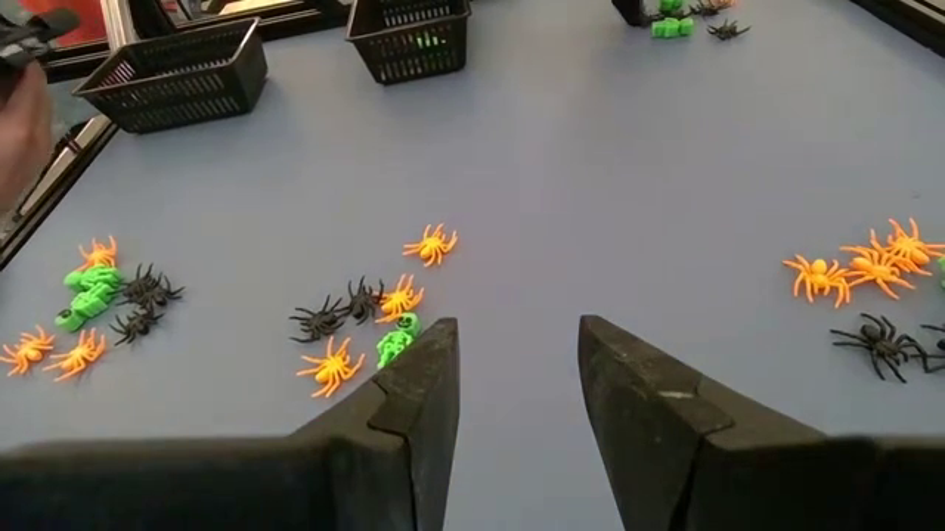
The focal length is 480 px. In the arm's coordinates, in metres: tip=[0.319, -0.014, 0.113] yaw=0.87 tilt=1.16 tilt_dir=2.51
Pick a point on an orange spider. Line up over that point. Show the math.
Orange spider: pixel (332, 370)
Where the gripper would land: (543, 517)
Offset right in the picture ≈ -0.100 m
Offset up in the picture ≈ 0.073 m
Picture right, in the arm's axes = (cos(yaw), sin(yaw)) = (cos(0.87), sin(0.87)) = (0.645, 0.764)
Picture up, in the arm's axes = (-sin(yaw), cos(yaw)) = (-0.764, 0.645)
Move = offset right × picture right + offset up × picture up = -0.100 × (0.645, 0.764) + 0.073 × (-0.764, 0.645) = (-0.120, -0.029) m
Goal = tip + move = (0.319, -0.014) + (-0.120, -0.029) = (0.199, -0.043) m
Distance to move = √((-0.120)² + (-0.029)²) = 0.123 m
Lined up already (within 0.02 m)? 0.123 ≥ 0.02, so no
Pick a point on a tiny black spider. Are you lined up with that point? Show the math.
Tiny black spider: pixel (877, 338)
Where the gripper would land: (543, 517)
Offset right in the picture ≈ 0.158 m
Offset up in the picture ≈ 0.065 m
Picture right, in the arm's axes = (cos(yaw), sin(yaw)) = (cos(0.87), sin(0.87)) = (0.645, 0.764)
Picture up, in the arm's axes = (-sin(yaw), cos(yaw)) = (-0.764, 0.645)
Move = offset right × picture right + offset up × picture up = 0.158 × (0.645, 0.764) + 0.065 × (-0.764, 0.645) = (0.052, 0.163) m
Goal = tip + move = (0.319, -0.014) + (0.052, 0.163) = (0.371, 0.149) m
Distance to move = √(0.052² + 0.163²) = 0.171 m
Lined up (within 0.02 m)? 0.171 ≥ 0.02, so no
